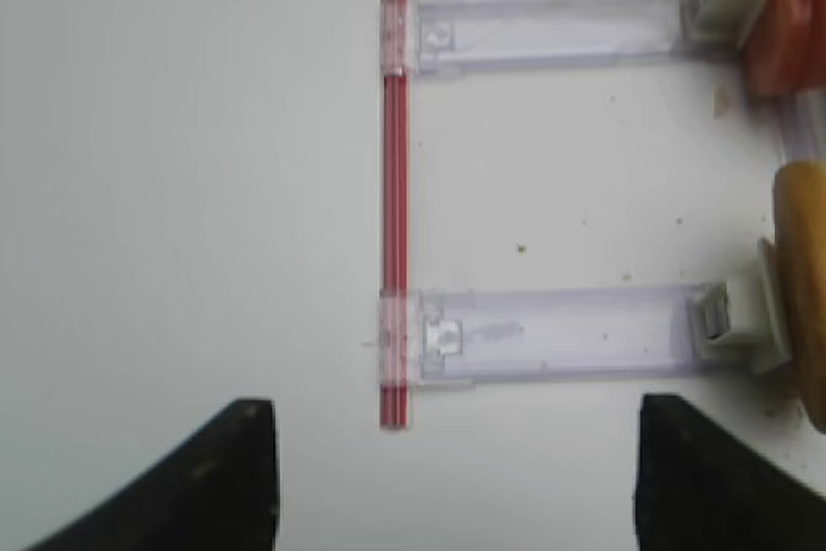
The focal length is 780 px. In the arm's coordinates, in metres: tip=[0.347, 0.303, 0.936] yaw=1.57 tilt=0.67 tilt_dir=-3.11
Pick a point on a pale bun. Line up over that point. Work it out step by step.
Pale bun: pixel (825, 306)
Going straight down, the gripper lands at: (463, 484)
Error right in the picture ≈ 0.102 m
Error up in the picture ≈ 0.045 m
Picture right, in the arm's axes = (cos(yaw), sin(yaw)) = (cos(1.57), sin(1.57)) = (0.001, 1.000)
Picture up, in the arm's axes = (-sin(yaw), cos(yaw)) = (-1.000, 0.001)
Move = error right × picture right + error up × picture up = 0.102 × (0.001, 1.000) + 0.045 × (-1.000, 0.001) = (-0.045, 0.102) m
New position = tip + move = (0.347, 0.303) + (-0.045, 0.102) = (0.302, 0.405) m
Distance to move = √((-0.045)² + 0.102²) = 0.111 m
Lined up to begin with (within 0.02 m)? 0.111 ≥ 0.02, so no
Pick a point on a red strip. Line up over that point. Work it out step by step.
Red strip: pixel (394, 84)
Going straight down, the gripper lands at: (463, 484)
Error right in the picture ≈ -0.028 m
Error up in the picture ≈ 0.170 m
Picture right, in the arm's axes = (cos(yaw), sin(yaw)) = (cos(1.57), sin(1.57)) = (0.001, 1.000)
Picture up, in the arm's axes = (-sin(yaw), cos(yaw)) = (-1.000, 0.001)
Move = error right × picture right + error up × picture up = -0.028 × (0.001, 1.000) + 0.170 × (-1.000, 0.001) = (-0.170, -0.028) m
New position = tip + move = (0.347, 0.303) + (-0.170, -0.028) = (0.177, 0.275) m
Distance to move = √((-0.170)² + (-0.028)²) = 0.172 m
Lined up to begin with (within 0.02 m)? 0.172 ≥ 0.02, so no
